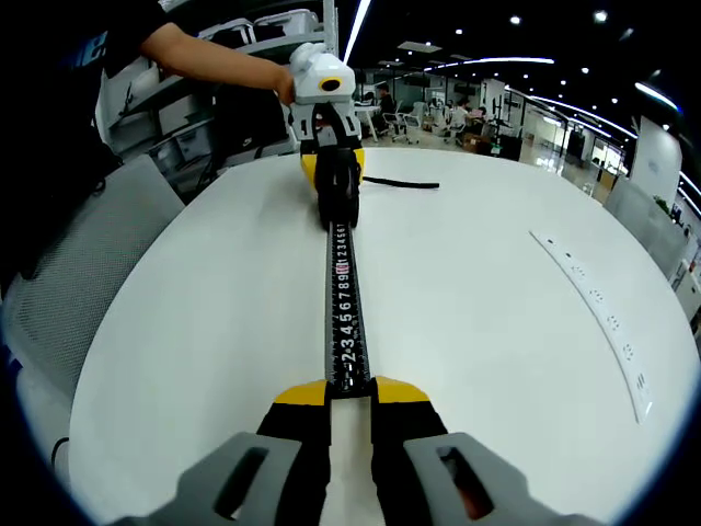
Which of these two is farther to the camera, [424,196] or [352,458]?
[424,196]

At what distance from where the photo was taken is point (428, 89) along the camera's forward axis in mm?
4123

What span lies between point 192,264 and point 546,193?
0.684 meters

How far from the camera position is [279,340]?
155 millimetres

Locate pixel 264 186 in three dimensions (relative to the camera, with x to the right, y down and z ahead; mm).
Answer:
(-165, -155, 380)

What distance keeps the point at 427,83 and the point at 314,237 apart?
616.8 cm

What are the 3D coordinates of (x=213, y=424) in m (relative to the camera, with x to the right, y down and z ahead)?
(-0.091, 0.098, 0.104)

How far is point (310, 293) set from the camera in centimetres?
18.8

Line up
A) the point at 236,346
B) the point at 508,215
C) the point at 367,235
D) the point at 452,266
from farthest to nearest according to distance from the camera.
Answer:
the point at 508,215 → the point at 367,235 → the point at 452,266 → the point at 236,346

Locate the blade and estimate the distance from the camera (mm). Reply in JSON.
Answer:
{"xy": [345, 312], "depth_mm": 159}

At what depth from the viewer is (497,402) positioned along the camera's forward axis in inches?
4.38

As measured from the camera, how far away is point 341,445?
4.03 inches

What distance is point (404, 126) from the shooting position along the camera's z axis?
3.980 meters

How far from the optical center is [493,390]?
0.387ft

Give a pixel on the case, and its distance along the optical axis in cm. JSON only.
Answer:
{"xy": [337, 181], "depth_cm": 21.9}

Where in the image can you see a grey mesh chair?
[93, 247]

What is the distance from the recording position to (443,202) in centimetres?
30.9

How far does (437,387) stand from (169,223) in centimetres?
48.6

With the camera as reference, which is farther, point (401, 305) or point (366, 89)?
point (366, 89)

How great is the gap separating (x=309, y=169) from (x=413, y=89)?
5939 millimetres
